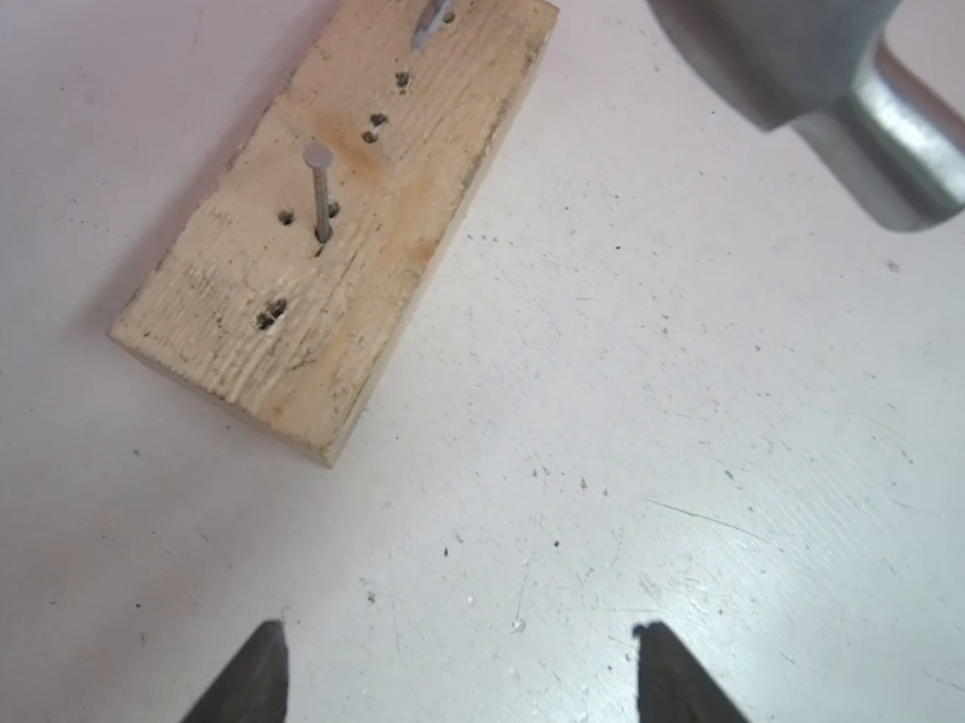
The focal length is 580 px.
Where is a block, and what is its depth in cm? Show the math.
Position in the image: (334, 284)
Opposite edges: (252, 131), (449, 240)
Size in the image = sqrt((449 - 252)^2 + (240 - 131)^2) = 225 px
Actual size ≈ 8.1 cm
Distance from the camera = focal length * actual size / size in the image = 580 * 8.1 / 225 = 20.9 cm
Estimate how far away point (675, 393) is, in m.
0.249
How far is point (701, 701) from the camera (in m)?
0.075
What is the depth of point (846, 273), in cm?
28.2
